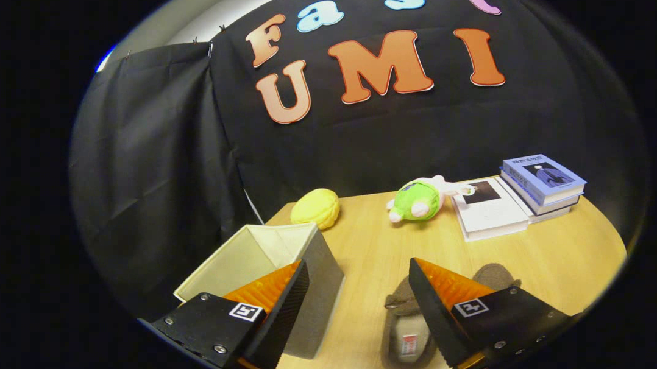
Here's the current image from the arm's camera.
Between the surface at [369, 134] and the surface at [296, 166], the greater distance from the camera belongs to the surface at [296, 166].
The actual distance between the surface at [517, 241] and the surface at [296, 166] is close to 933 millimetres.
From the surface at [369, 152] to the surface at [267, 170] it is 568 millimetres.
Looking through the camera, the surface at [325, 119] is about 801 millimetres away.
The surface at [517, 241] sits 267 millimetres from the camera.
